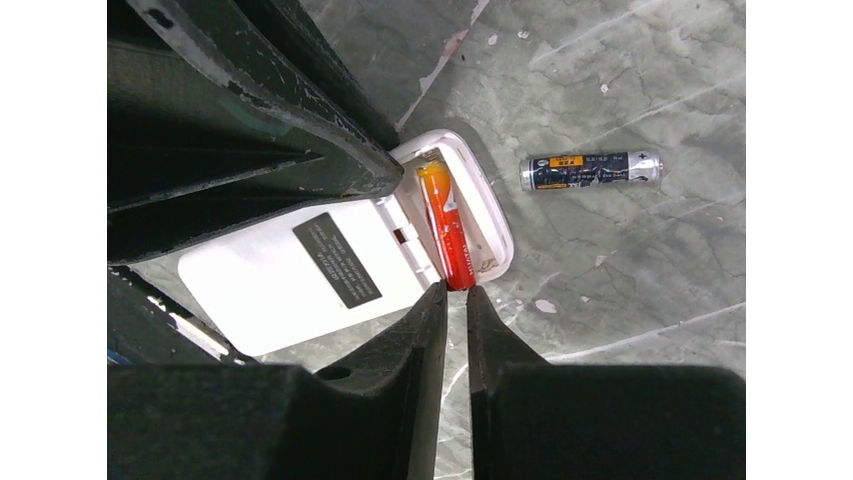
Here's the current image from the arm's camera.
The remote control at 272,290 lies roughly 8.0 cm from the fingertips.
